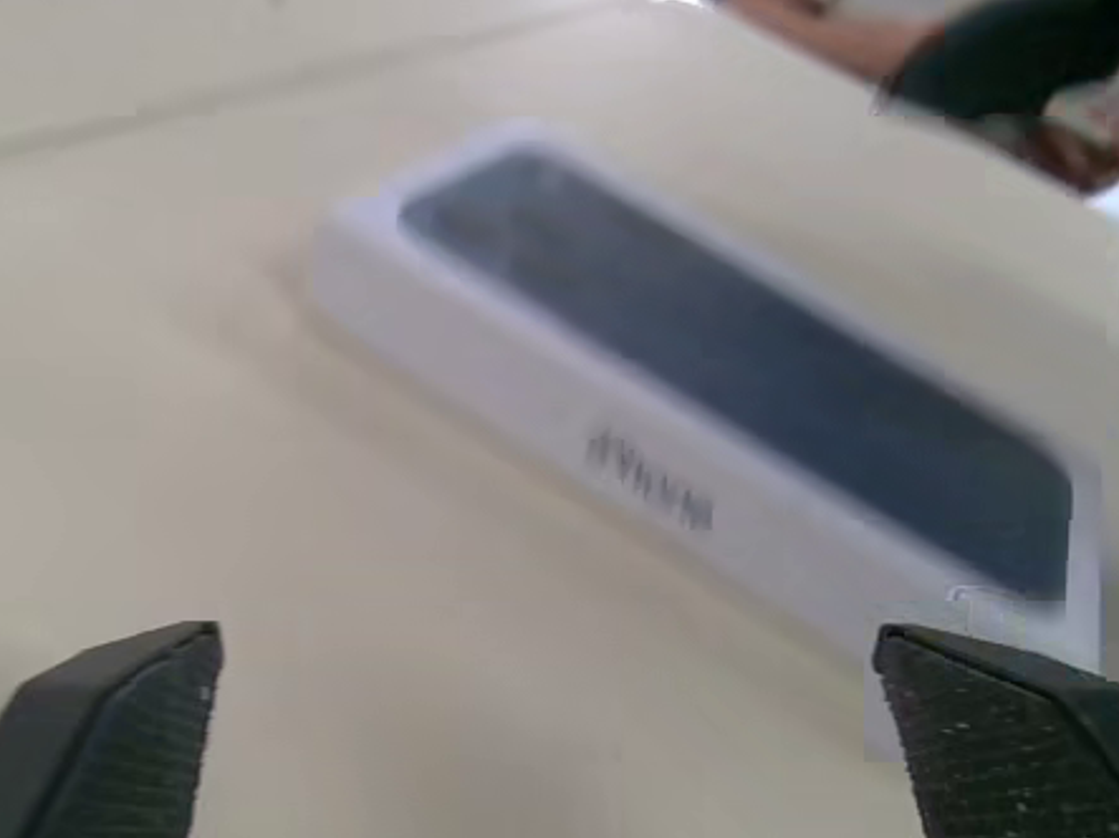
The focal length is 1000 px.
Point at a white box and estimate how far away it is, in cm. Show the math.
Location: (771, 523)
Edges: (387, 188), (1099, 641)
Apparent size = √((1099 - 387)² + (641 - 188)²) = 844 px
Actual size ≈ 17.2 cm
Distance from the camera = focal length · actual size / apparent size = 1000 · 17.2 / 844 = 20.4 cm
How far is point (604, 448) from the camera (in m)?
0.196
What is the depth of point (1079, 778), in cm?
7.0
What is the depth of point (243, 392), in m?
0.184
